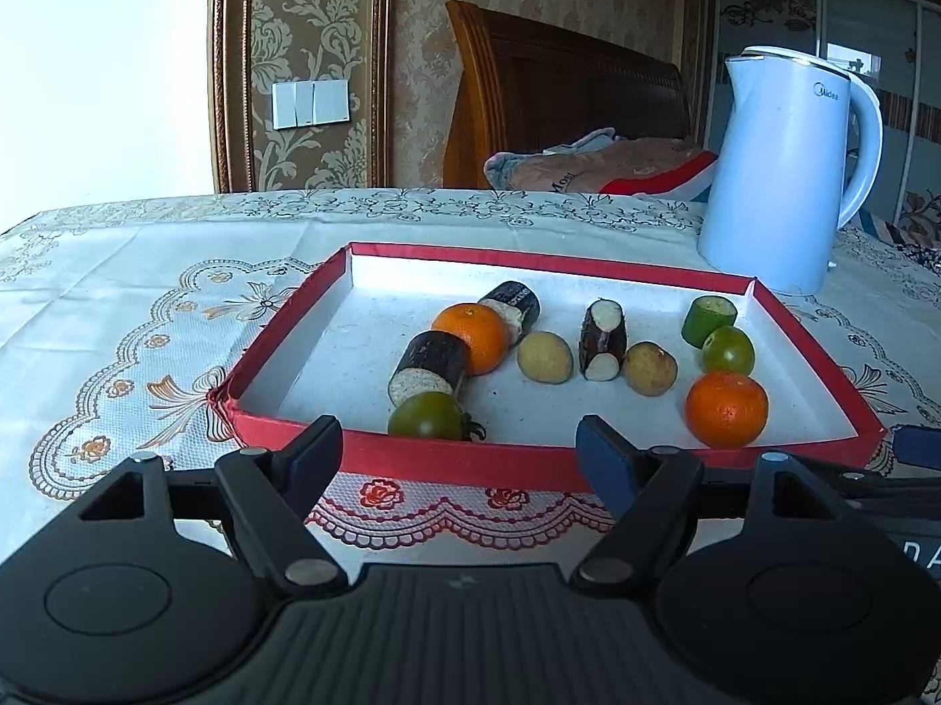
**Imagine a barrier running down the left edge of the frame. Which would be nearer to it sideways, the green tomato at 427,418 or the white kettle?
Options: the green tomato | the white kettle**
the green tomato

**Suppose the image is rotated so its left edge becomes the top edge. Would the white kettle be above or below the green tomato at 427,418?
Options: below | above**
below

